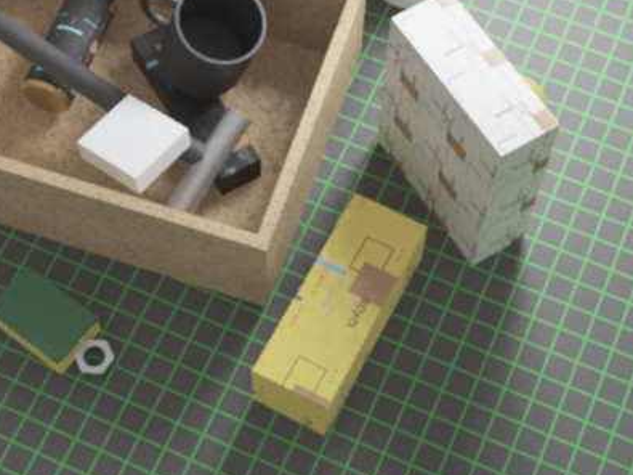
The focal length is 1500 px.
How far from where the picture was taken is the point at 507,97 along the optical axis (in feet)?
4.192

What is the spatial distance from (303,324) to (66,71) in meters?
0.343

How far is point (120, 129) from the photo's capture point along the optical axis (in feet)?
4.521

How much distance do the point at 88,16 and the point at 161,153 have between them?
218 millimetres

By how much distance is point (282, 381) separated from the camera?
4.289 feet

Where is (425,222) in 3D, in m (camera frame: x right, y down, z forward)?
(0.105, -0.015, 1.458)

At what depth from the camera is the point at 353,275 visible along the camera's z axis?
135.5 centimetres

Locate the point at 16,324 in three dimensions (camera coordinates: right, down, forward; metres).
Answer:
(-0.274, 0.080, 1.366)

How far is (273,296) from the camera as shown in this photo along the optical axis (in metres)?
1.419

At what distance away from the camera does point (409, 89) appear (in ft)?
4.449

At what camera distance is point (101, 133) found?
1.377 meters

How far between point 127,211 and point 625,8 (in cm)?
59.4

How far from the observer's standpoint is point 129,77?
1521 millimetres

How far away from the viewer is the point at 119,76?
1521 millimetres

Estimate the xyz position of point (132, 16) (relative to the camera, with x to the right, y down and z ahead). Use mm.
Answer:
(-193, -231, 1555)
